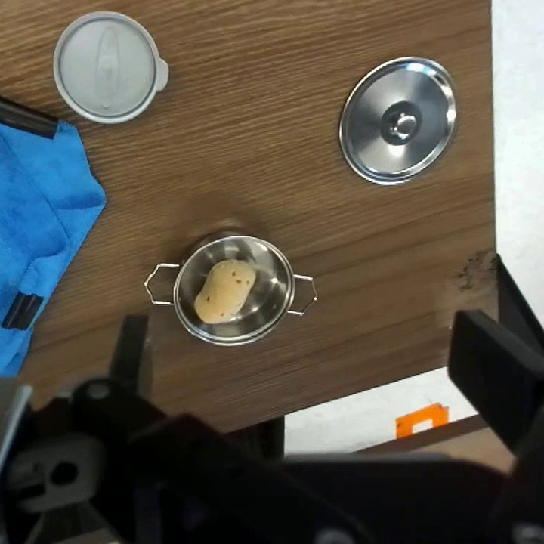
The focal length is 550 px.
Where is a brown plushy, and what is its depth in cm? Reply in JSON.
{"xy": [225, 290], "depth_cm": 46.1}
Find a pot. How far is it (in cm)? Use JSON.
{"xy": [270, 298], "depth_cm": 48.7}
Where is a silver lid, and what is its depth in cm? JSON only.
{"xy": [398, 122], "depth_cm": 44.3}
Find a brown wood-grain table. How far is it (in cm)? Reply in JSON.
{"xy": [369, 242], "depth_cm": 48.7}
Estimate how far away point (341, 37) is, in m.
0.412
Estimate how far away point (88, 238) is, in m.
0.450
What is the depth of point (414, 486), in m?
0.087
